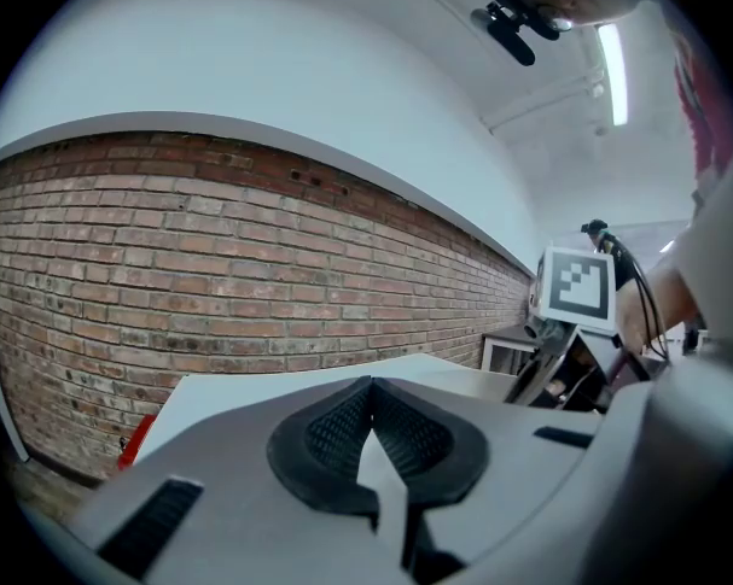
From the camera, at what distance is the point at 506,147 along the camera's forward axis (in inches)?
66.24

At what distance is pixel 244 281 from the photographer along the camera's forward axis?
19.80 inches

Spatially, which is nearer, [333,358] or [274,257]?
[274,257]

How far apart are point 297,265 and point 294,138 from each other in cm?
42.1

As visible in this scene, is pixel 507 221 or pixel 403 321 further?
pixel 507 221

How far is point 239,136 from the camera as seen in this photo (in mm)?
408

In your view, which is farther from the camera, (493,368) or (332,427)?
(493,368)

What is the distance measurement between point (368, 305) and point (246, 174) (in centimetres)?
66.2

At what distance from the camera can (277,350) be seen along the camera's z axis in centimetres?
55.5

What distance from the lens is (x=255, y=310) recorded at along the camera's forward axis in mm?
521

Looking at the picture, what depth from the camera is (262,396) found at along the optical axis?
344mm

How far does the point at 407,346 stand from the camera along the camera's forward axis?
865 millimetres

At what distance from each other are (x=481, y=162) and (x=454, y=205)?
78.3 centimetres

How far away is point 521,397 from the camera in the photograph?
0.124m

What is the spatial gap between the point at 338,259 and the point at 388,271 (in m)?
0.238

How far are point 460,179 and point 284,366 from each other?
1.312 meters

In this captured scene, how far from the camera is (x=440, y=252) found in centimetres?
99.7

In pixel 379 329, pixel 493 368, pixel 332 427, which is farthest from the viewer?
pixel 493 368

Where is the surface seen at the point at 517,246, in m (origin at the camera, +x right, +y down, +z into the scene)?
(1.536, -0.462, 1.510)

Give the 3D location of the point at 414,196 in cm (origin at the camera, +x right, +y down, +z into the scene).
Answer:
(22.1, -44.5, 76.3)

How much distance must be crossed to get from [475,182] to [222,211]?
142.5cm

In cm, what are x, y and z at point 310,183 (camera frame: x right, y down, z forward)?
(-20.7, -40.2, 60.0)

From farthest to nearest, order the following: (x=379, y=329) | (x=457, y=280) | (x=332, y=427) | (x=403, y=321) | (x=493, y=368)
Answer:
(x=493, y=368) → (x=457, y=280) → (x=403, y=321) → (x=379, y=329) → (x=332, y=427)
